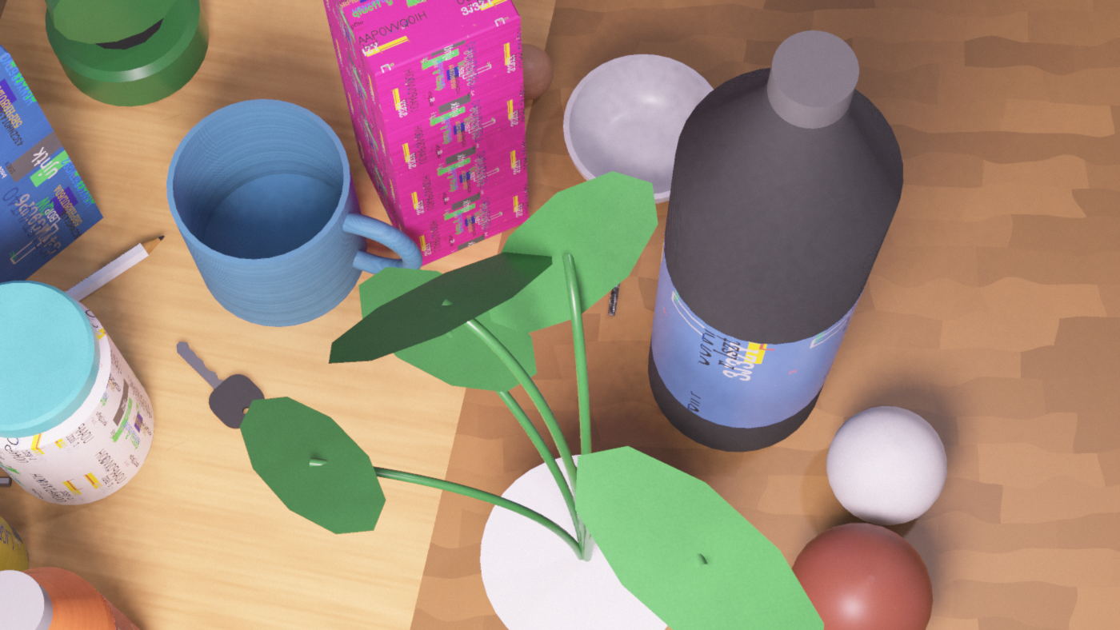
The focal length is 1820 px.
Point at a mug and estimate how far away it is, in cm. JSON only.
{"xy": [272, 209], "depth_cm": 94.2}
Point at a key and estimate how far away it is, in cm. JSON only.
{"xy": [224, 392], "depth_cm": 90.7}
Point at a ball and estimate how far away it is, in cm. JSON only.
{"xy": [865, 580], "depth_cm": 80.8}
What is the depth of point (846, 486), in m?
0.85
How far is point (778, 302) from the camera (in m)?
0.71
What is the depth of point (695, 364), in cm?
80.8
